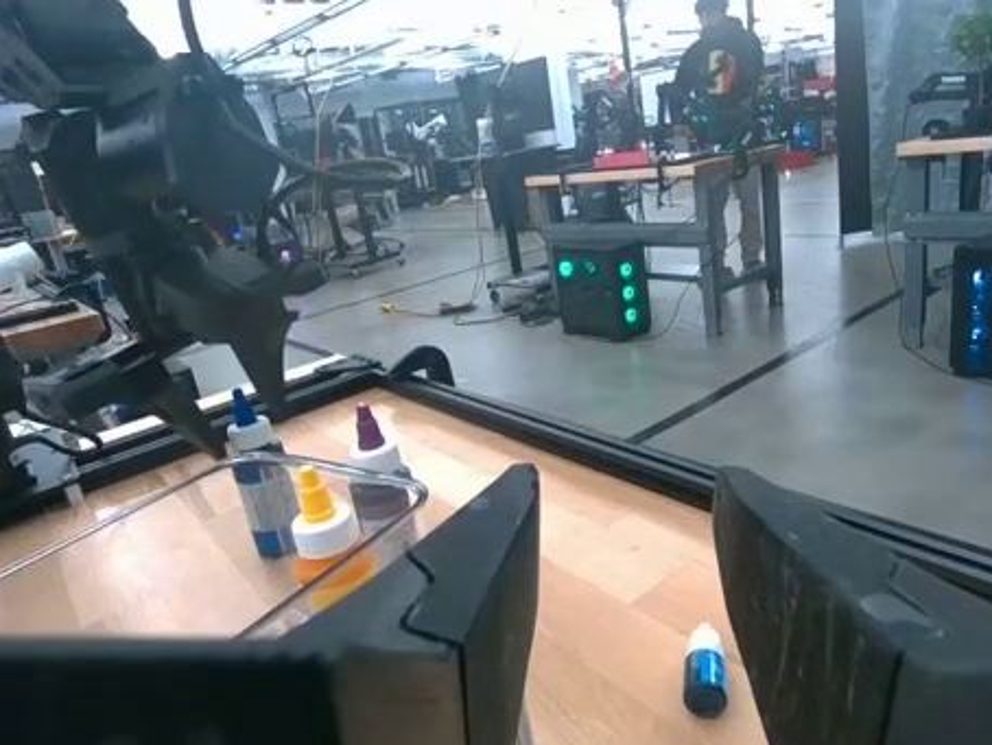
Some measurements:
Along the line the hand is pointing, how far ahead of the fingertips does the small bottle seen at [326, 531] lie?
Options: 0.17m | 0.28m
0.17m
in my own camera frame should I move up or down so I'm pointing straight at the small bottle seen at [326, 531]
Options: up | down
down
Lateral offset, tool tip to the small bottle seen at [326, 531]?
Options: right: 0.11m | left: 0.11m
left: 0.11m
